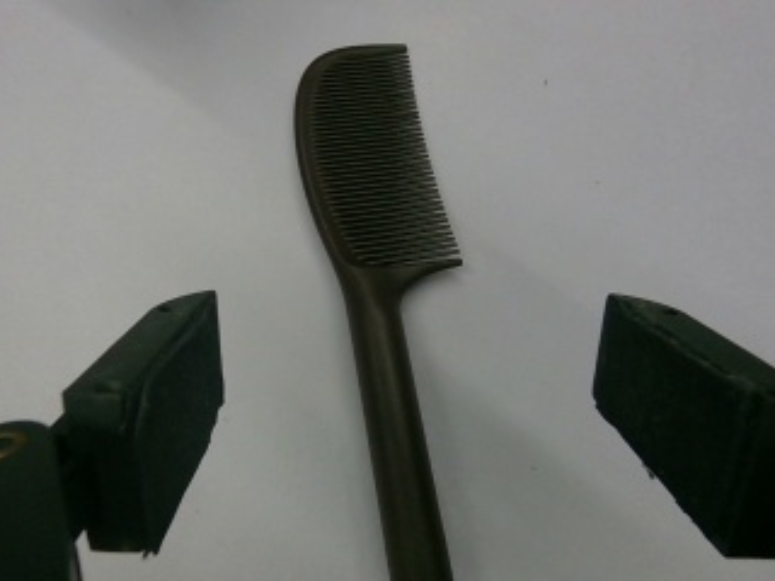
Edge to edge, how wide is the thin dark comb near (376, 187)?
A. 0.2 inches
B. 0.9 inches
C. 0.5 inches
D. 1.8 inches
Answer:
D. 1.8 inches
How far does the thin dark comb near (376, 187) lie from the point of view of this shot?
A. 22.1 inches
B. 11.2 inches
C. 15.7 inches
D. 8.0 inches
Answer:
D. 8.0 inches
